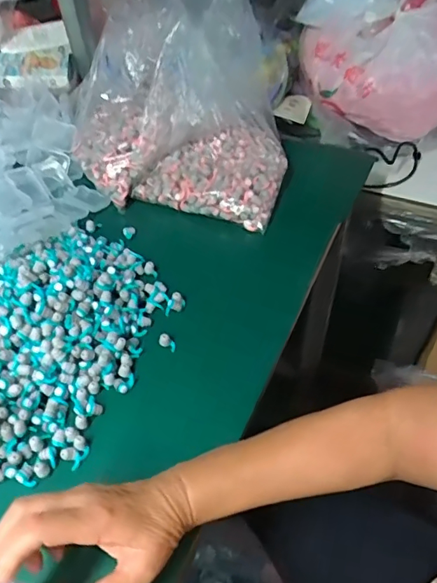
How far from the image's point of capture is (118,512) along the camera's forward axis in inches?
12.24

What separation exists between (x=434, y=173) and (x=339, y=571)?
0.63 m

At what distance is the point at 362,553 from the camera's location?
53.6cm

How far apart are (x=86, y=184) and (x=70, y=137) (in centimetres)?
8.1

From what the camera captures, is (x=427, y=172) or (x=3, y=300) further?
(x=427, y=172)

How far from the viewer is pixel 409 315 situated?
966 millimetres

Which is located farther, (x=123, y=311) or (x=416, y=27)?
(x=416, y=27)

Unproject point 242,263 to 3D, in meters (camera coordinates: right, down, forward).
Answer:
(0.035, -0.041, 0.711)

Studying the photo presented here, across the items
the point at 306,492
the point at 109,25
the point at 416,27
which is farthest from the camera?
the point at 416,27

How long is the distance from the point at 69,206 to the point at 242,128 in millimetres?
250

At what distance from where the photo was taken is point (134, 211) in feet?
2.12

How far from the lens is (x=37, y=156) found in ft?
2.24

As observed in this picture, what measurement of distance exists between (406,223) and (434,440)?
1.635 feet

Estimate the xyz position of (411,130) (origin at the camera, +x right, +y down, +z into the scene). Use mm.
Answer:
(310, -257, 776)

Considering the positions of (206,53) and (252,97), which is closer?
(206,53)

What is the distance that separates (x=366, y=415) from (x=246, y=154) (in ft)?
1.31

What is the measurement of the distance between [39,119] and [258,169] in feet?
1.01

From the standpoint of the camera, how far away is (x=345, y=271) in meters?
0.91

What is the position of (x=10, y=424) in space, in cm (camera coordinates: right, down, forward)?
(-18.7, 11.9, 42.7)

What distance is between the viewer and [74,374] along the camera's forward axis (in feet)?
1.47

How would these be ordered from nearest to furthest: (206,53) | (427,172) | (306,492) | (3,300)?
(306,492), (3,300), (206,53), (427,172)

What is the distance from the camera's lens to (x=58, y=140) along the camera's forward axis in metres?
0.69

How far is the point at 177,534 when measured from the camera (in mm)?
330
